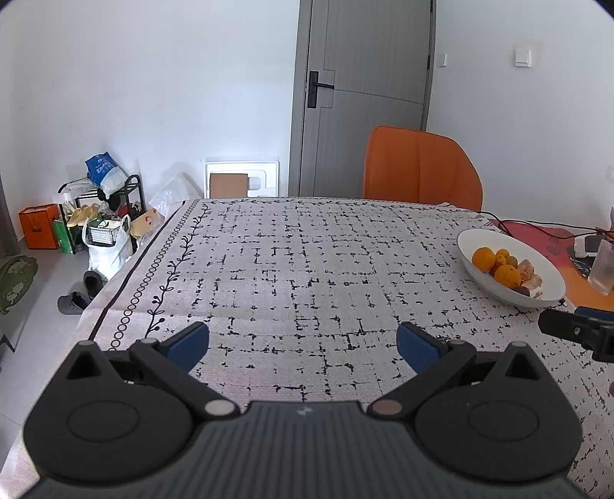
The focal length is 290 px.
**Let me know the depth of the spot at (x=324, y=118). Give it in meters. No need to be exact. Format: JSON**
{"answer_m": 1.56}

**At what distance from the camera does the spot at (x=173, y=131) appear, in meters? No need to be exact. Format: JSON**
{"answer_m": 1.49}

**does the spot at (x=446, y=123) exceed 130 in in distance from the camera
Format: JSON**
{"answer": false}

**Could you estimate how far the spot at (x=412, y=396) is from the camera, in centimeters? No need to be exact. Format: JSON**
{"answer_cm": 6}

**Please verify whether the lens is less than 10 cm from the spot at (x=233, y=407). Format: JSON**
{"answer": true}

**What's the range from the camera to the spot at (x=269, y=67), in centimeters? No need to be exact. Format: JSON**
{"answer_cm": 138}

